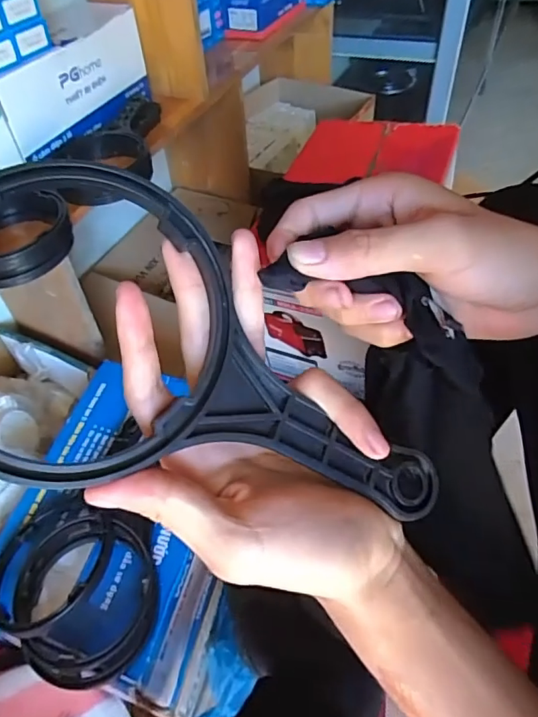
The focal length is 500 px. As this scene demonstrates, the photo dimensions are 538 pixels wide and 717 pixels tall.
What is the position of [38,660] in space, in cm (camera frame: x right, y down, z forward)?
(-21.0, 26.7, 47.2)

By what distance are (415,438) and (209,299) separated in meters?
0.132

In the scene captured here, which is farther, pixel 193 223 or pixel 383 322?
pixel 383 322

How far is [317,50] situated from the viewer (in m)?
1.243

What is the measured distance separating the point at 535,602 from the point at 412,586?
276 millimetres

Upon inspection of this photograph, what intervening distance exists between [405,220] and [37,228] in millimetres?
523

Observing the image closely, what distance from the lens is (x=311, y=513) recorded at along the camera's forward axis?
0.211 metres

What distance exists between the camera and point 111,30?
0.647 metres

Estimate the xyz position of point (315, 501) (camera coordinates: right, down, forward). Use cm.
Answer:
(1.8, 5.7, 21.8)

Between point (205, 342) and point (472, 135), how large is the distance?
2032 mm

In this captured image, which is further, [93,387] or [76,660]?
[93,387]

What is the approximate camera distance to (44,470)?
0.185m

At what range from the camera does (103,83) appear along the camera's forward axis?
666 millimetres

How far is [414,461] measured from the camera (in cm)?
24.9

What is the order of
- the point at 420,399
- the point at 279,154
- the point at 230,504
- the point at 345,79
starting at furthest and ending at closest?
1. the point at 345,79
2. the point at 279,154
3. the point at 420,399
4. the point at 230,504

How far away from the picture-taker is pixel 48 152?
626mm

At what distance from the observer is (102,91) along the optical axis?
2.202 ft

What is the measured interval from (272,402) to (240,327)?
36 mm

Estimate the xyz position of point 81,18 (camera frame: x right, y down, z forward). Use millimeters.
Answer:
(-293, -533, 697)

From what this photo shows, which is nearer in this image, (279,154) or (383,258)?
(383,258)

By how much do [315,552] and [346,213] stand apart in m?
0.148

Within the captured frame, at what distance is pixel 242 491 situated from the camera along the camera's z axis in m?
0.213

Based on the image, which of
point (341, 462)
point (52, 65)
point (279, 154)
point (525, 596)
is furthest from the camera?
point (279, 154)
